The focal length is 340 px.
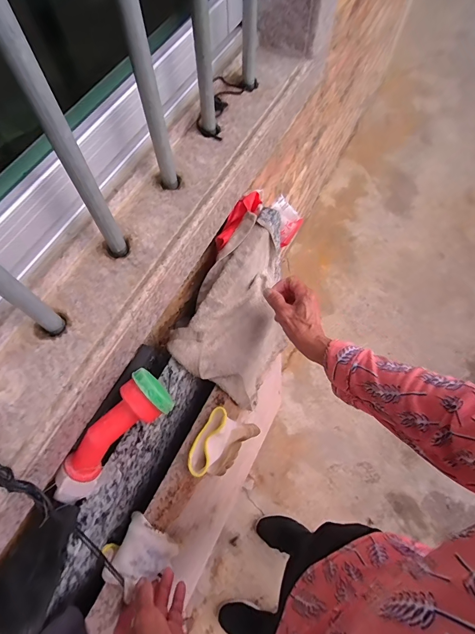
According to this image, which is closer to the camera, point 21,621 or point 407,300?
point 21,621

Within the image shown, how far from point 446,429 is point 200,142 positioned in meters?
0.479

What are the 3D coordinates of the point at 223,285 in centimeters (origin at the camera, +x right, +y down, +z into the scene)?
(-2.2, -4.9, 53.2)

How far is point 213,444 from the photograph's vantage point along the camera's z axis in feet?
1.555

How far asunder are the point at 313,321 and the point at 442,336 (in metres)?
1.124

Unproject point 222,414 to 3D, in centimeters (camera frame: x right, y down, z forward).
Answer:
(-2.1, 13.7, 48.0)

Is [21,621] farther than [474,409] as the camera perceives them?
Yes

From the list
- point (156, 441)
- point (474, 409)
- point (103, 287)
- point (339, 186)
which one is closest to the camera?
point (474, 409)

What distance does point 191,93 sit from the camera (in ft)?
1.630

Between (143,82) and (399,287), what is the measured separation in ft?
4.297

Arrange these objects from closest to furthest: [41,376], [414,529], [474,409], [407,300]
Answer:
[474,409]
[41,376]
[414,529]
[407,300]

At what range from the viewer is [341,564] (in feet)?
1.235

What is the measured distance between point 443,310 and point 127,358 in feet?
4.440

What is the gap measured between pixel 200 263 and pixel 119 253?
7.50 inches

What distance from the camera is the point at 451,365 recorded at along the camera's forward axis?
1.292 m

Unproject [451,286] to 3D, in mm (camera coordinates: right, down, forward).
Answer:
(871, -123, 1387)

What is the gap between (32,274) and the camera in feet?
1.253

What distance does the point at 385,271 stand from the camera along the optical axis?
1.436 meters

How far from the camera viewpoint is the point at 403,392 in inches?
14.54

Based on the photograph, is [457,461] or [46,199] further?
[46,199]

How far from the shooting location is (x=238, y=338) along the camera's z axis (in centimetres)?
53.1

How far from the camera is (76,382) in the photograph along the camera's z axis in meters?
0.358

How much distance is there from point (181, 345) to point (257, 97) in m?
0.408
